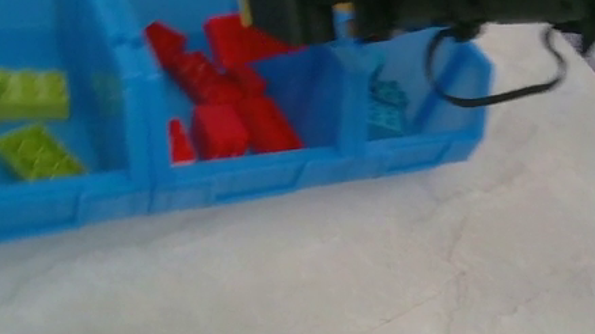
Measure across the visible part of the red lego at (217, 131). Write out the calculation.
Actual size: about 4.5 cm
Opposite edges: (192, 131), (247, 131)
Size in the image = 247 - 192 = 55 px
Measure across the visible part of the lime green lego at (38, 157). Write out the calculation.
Actual size: about 3.4 cm
Opposite edges: (19, 176), (56, 140)
Size in the image = sqrt((56 - 19)^2 + (176 - 140)^2) = 52 px
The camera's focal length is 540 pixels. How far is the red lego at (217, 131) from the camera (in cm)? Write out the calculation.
Depth = focal length * actual size / size in the image = 540 * 4.5 / 55 = 44.2 cm
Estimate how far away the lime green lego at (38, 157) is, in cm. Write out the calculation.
Depth = focal length * actual size / size in the image = 540 * 3.4 / 52 = 35.3 cm
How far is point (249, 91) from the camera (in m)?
0.456
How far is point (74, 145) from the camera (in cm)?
38.4
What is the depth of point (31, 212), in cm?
30.0
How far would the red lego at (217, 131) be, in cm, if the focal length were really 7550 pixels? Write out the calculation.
Depth = focal length * actual size / size in the image = 7550 * 4.5 / 55 = 617.7 cm
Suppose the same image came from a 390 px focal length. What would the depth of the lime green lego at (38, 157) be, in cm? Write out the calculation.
Depth = focal length * actual size / size in the image = 390 * 3.4 / 52 = 25.5 cm
